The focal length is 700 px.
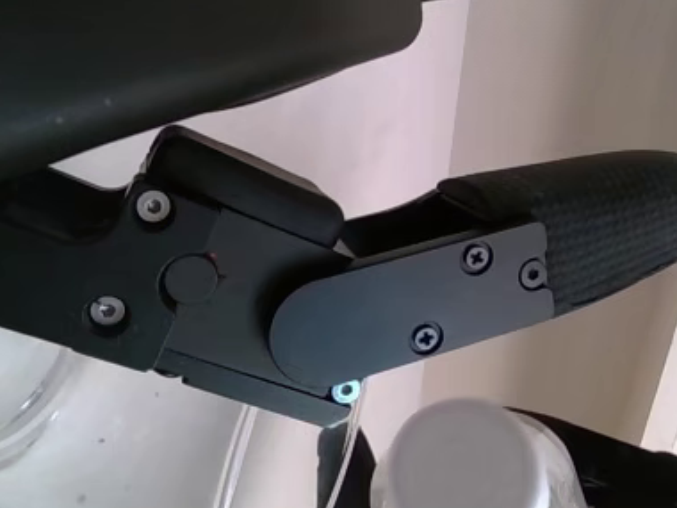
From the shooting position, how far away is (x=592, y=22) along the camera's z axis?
0.451 meters

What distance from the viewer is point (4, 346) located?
0.557 feet

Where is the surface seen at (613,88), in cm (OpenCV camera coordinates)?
(18.9, -11.4, 46.5)

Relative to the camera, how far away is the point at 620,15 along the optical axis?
443 millimetres

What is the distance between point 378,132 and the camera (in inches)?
15.73

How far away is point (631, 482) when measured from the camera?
0.190 meters

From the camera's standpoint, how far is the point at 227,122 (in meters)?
0.266

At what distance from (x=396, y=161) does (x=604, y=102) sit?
15.9 cm

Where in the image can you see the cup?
[4, 476]

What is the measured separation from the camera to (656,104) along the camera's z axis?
459 mm

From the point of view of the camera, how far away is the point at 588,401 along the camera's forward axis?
599 mm

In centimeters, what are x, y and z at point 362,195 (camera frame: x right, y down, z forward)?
(1.4, -3.5, 40.9)
